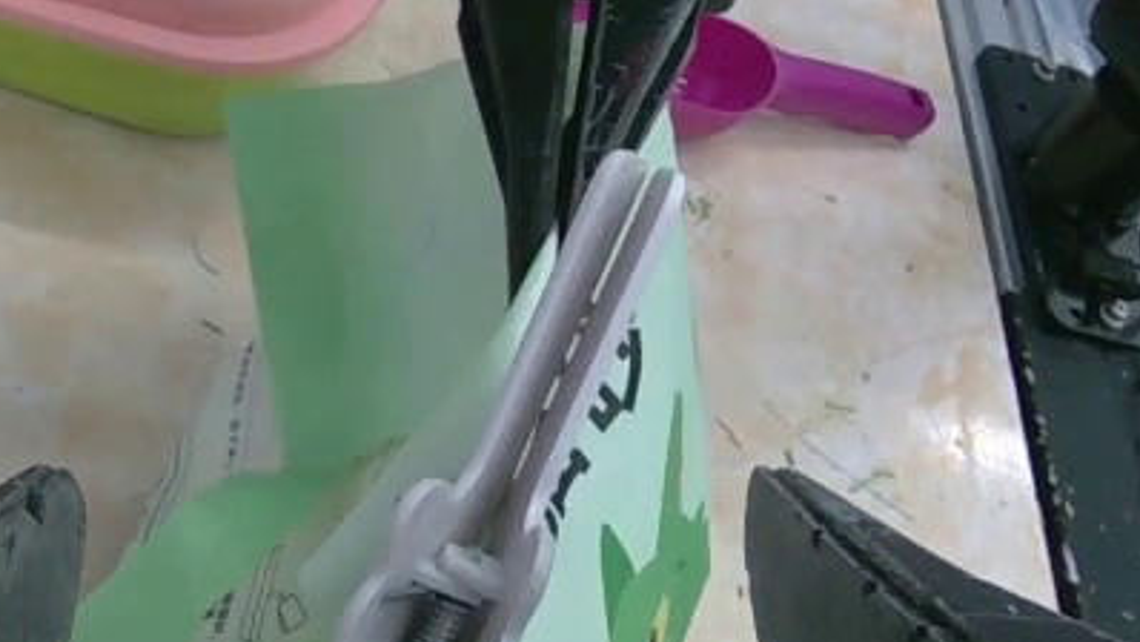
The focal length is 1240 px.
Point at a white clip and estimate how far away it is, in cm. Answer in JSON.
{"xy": [445, 600], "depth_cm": 17.4}
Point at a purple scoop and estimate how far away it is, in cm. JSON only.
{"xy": [740, 81], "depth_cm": 57.4}
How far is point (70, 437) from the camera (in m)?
0.419
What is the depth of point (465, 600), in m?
0.173
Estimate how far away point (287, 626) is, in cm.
23.3
